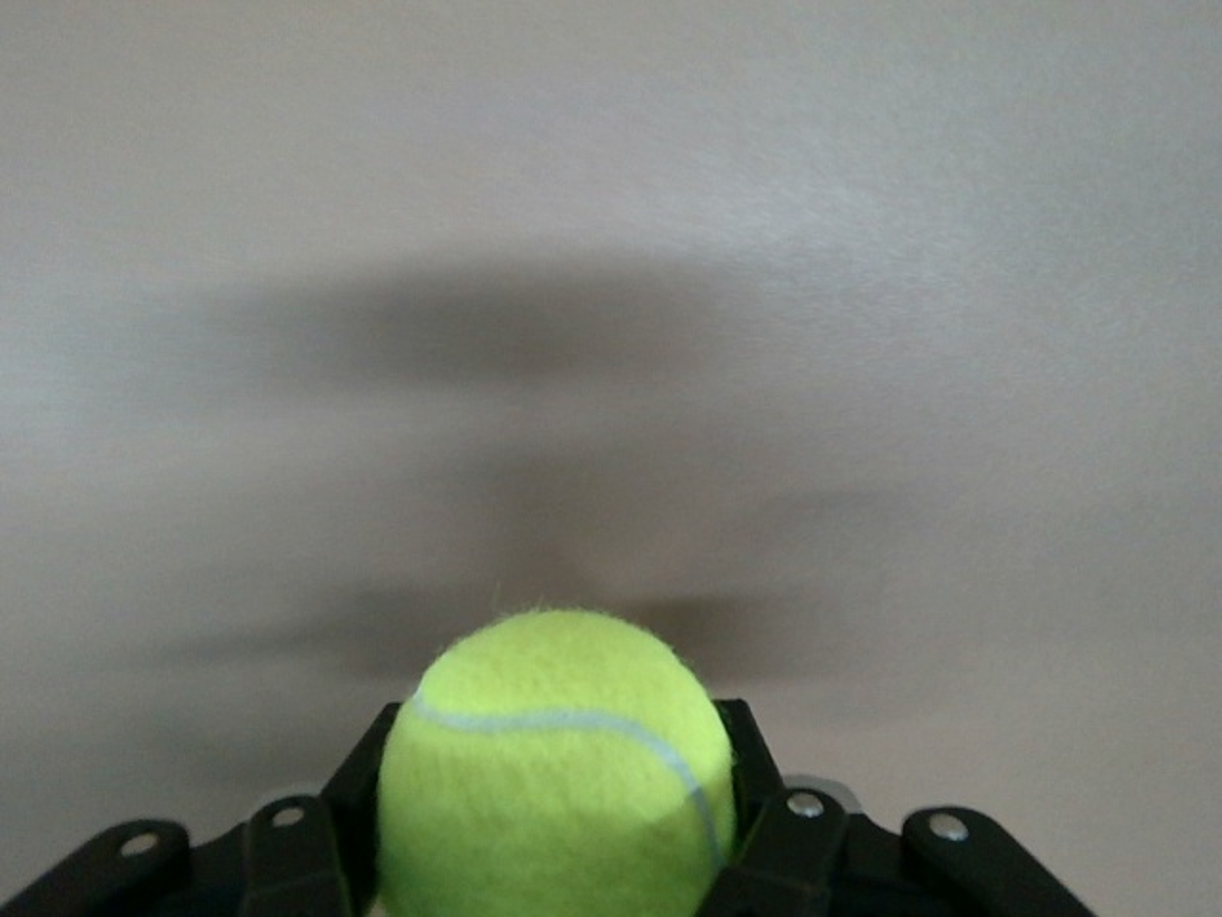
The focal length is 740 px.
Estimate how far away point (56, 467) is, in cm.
20.6
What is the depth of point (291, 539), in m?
0.207
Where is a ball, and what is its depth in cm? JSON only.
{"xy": [554, 784], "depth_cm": 10.7}
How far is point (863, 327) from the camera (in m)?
0.188
